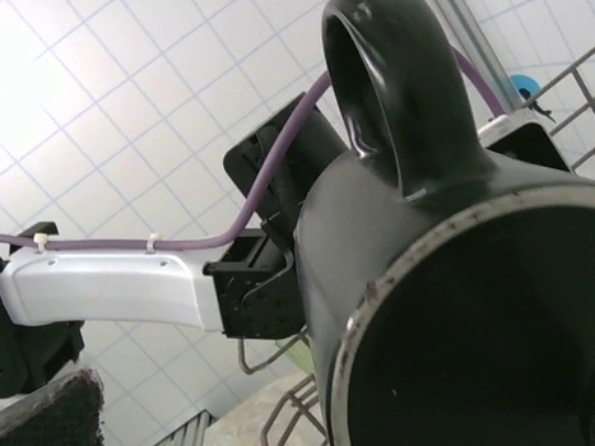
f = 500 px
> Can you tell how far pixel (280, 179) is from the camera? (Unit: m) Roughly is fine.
~0.31 m
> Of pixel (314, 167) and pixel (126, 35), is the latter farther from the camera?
yes
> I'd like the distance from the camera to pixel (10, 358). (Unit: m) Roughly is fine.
~0.40 m
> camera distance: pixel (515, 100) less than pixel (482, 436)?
no
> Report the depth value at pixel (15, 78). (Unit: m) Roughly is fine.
~0.76 m
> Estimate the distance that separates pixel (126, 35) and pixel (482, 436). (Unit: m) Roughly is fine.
~0.79 m
